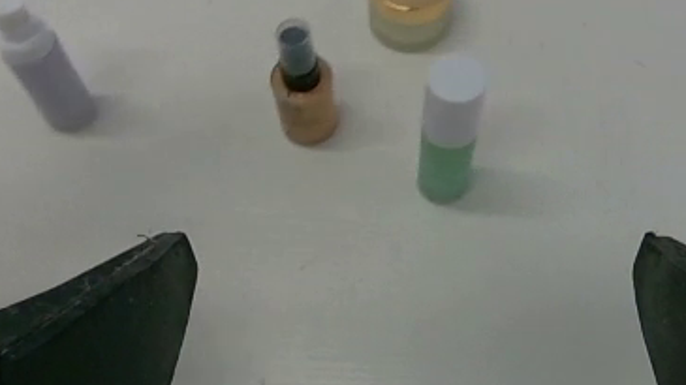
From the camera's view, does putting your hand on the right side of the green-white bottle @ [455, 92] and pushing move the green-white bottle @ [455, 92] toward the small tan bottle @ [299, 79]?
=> yes
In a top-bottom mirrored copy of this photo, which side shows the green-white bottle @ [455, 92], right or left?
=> right
